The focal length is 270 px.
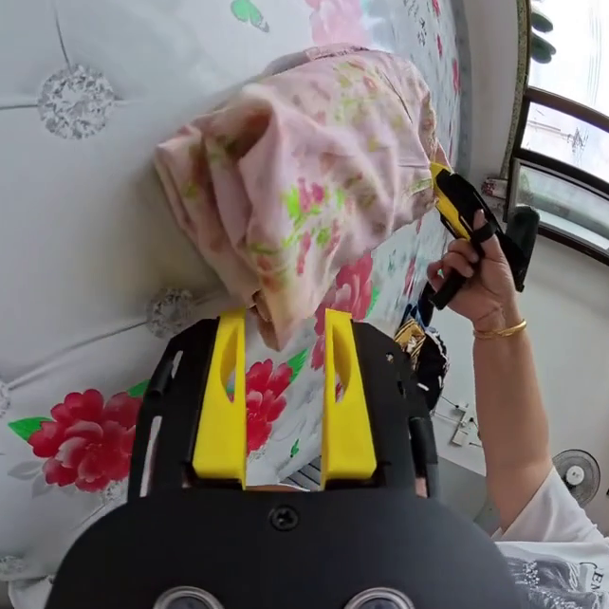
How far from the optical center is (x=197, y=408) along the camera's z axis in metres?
0.073

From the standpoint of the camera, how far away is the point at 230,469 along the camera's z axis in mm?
59

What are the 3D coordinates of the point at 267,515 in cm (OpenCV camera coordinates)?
(-0.7, 4.4, 4.5)

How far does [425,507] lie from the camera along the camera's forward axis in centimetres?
4.6

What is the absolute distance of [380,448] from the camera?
6.6cm

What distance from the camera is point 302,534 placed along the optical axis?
0.136ft

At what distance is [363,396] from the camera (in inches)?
3.17

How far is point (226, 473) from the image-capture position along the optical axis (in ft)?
0.192

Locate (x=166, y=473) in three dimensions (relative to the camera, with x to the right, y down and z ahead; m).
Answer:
(-0.035, 0.044, 0.055)

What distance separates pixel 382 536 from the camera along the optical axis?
4.1 centimetres

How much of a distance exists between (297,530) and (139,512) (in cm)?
3.5

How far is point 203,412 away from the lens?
0.237ft

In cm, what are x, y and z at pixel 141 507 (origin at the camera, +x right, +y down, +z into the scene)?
(-3.6, 4.5, 4.2)

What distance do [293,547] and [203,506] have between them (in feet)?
0.069
